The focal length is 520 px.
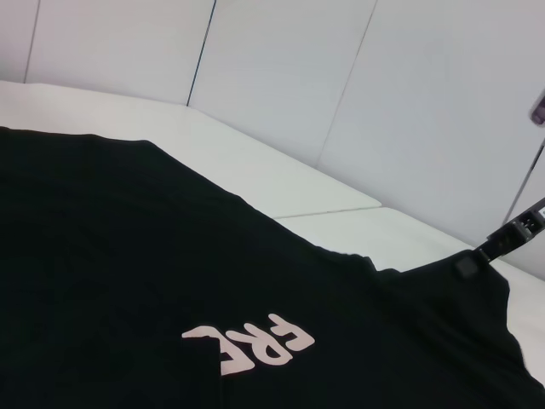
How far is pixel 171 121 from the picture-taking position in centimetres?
99.6

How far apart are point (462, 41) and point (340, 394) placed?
70.5cm

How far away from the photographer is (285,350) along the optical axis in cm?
39.1

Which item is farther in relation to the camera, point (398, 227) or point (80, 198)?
point (398, 227)

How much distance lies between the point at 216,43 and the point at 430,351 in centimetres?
85.5

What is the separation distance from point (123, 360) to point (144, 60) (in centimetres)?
85.3

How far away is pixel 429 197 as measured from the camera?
926mm

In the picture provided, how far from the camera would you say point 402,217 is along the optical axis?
911 mm

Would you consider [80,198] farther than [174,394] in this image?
Yes

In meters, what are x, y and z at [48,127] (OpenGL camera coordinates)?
(-0.300, 0.110, -0.719)

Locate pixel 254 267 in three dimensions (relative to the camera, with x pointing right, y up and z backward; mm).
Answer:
(-12, -59, -510)

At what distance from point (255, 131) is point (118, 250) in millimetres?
692

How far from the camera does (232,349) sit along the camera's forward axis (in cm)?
37.1

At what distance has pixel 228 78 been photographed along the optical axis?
1.123 meters

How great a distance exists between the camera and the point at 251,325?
1.346ft

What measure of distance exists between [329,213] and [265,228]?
7.70 inches

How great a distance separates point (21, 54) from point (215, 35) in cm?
39.4

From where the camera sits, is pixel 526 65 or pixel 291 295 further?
pixel 526 65

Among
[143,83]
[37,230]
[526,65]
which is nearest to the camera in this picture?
[37,230]

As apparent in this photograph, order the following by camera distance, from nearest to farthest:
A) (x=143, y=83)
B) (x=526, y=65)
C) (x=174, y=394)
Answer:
(x=174, y=394), (x=526, y=65), (x=143, y=83)

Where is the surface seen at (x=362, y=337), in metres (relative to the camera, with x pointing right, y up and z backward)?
(0.081, -0.111, -0.442)

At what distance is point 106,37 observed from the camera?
989mm

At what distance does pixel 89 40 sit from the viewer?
3.193 ft
